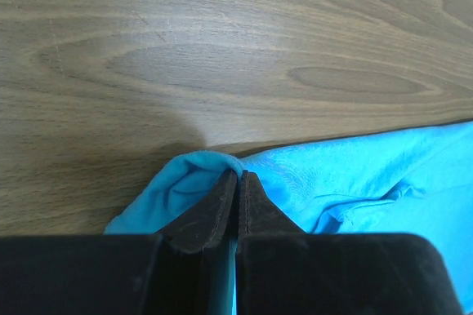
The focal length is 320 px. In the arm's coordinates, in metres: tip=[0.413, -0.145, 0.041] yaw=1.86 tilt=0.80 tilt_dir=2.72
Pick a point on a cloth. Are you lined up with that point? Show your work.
Cloth: at (435, 182)
Where the gripper would land if it went straight down: (214, 159)
Offset right in the picture ~ 0.249 m
Offset up in the picture ~ -0.079 m
Picture right, in the arm's axes = (cos(yaw), sin(yaw)) = (cos(1.86), sin(1.86)) = (-0.285, 0.958)
Picture up, in the arm's axes = (-sin(yaw), cos(yaw)) = (-0.958, -0.285)
Move = offset right * picture right + offset up * picture up = 0.249 * (-0.285, 0.958) + (-0.079) * (-0.958, -0.285) = (0.005, 0.261) m
Target = tip + move = (0.413, -0.145) + (0.005, 0.261) = (0.418, 0.116) m
Distance to move = sqrt(0.005**2 + 0.261**2) = 0.261 m
Lined up (within 0.02 m)? 0.261 >= 0.02, so no
